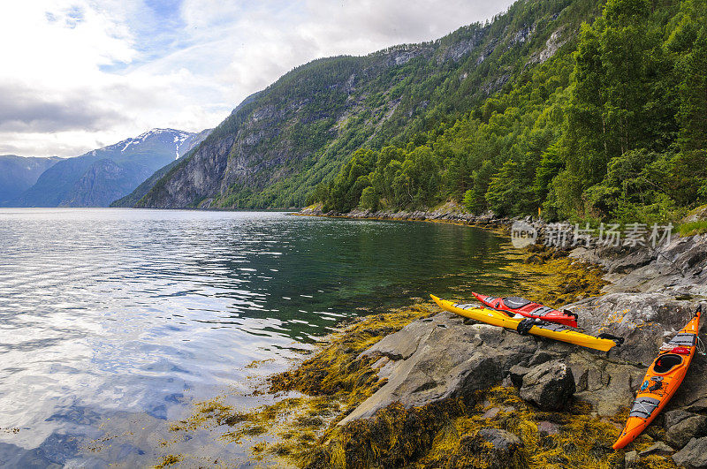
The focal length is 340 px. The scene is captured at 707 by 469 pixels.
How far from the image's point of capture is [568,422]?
7547 mm

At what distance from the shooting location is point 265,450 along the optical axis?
814 cm

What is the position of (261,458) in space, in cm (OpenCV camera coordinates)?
(-212, 516, 787)

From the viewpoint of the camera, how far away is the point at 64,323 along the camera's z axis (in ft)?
57.6

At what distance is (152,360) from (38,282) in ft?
69.2

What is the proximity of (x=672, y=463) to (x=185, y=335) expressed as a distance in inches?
659

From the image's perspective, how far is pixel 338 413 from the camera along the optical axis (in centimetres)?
965

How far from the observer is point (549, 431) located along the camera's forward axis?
291 inches

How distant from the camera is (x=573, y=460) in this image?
662 cm

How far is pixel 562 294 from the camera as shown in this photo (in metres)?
19.7

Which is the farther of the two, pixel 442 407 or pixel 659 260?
pixel 659 260

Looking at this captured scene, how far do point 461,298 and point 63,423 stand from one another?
17827mm

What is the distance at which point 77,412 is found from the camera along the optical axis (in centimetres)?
1009

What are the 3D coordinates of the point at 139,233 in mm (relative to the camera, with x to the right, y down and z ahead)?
(-43888, -181, 70062)

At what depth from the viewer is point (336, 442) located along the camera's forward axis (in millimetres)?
7742

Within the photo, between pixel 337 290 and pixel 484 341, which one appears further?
pixel 337 290

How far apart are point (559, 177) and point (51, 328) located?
167 feet

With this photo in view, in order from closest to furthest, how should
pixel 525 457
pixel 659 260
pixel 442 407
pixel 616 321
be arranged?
pixel 525 457 → pixel 442 407 → pixel 616 321 → pixel 659 260

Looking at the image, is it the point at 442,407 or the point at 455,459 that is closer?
the point at 455,459

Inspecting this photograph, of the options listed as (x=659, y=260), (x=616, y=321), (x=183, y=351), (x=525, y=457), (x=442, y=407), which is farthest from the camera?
(x=659, y=260)

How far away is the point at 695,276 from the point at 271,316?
20974 millimetres

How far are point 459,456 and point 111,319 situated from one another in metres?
18.7

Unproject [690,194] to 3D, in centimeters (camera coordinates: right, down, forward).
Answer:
(2588, -305, 2627)
